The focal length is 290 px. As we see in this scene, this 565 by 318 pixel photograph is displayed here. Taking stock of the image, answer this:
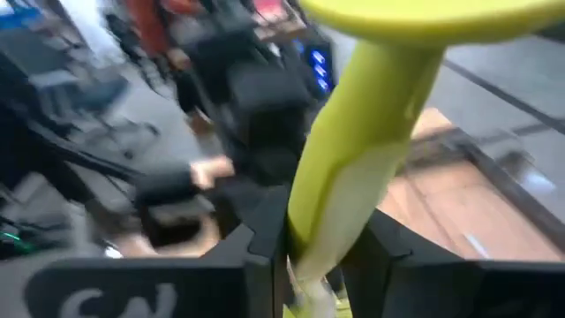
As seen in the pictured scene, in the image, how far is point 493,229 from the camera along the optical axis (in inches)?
16.84

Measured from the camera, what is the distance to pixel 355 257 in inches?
3.15

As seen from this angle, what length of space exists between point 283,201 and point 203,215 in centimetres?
12.0

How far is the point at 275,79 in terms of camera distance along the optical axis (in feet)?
0.622

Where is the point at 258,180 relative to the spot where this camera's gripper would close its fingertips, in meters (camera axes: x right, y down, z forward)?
(-0.027, -0.003, 0.096)

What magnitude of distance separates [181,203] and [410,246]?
16.3 centimetres

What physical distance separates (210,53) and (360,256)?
18.3cm

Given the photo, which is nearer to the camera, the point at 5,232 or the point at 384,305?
the point at 384,305

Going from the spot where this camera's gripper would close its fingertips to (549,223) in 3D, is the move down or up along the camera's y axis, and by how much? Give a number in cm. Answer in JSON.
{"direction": "down", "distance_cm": 7.5}

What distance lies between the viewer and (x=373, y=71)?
5.1 cm

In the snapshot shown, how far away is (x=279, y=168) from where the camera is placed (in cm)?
20.5

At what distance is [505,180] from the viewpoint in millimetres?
483

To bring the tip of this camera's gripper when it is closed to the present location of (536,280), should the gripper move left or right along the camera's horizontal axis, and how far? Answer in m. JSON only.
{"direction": "right", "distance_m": 0.020}

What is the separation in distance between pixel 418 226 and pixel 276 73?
0.389 m

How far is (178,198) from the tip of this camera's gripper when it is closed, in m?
0.116

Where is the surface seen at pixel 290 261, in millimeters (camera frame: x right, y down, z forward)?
(3, 31, 87)

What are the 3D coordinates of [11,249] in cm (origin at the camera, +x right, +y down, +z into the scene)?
(-57.9, 19.5, 60.5)

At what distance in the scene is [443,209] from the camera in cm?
47.6

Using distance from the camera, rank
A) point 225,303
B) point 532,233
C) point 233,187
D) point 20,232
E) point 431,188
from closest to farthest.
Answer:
point 225,303, point 233,187, point 532,233, point 431,188, point 20,232

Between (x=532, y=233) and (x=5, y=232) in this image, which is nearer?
(x=532, y=233)

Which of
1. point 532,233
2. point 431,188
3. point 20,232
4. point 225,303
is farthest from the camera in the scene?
point 20,232

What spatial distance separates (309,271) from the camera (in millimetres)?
86

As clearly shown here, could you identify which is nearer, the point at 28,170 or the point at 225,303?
the point at 225,303

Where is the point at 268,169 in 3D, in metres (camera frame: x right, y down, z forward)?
(-0.009, 0.007, 0.204)

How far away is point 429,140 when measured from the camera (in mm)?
593

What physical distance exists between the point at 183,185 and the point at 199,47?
100 mm

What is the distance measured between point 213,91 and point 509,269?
0.693 ft
